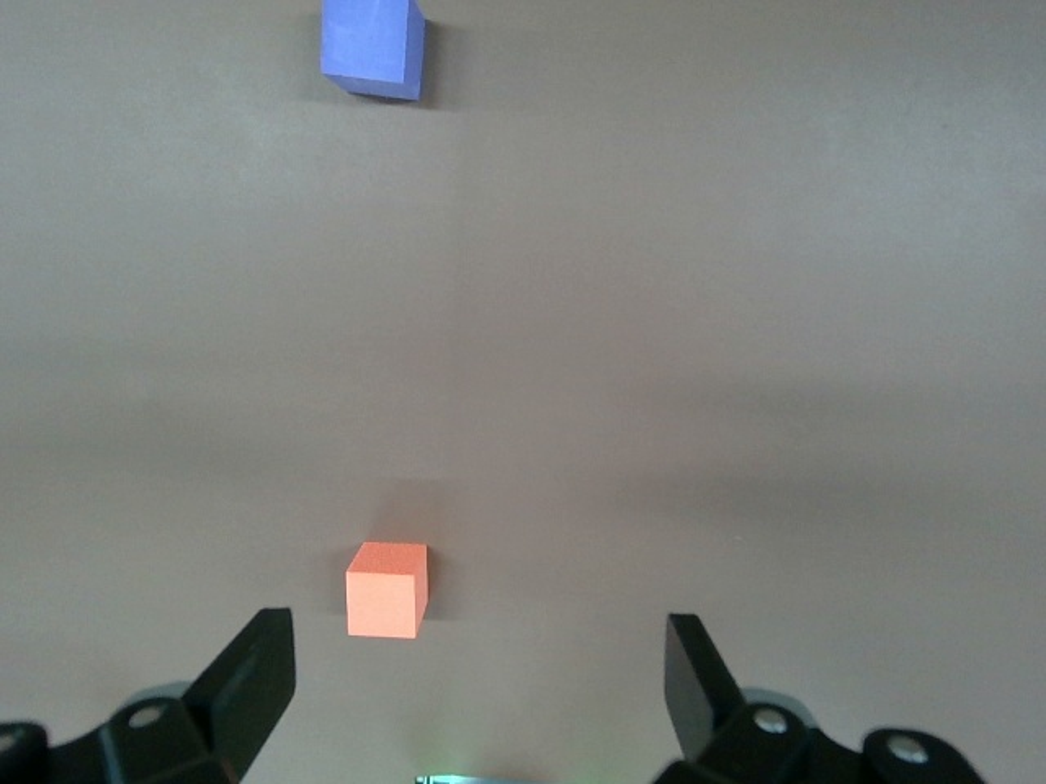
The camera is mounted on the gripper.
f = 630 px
**Question:** For a 12 cm opening, is the orange block at pixel (386,575) narrow enough? Yes or no?
**Answer:** Yes

**Question:** Which is farther out, the orange block at pixel (386,575) or the blue block at pixel (371,44)?
**Answer:** orange block

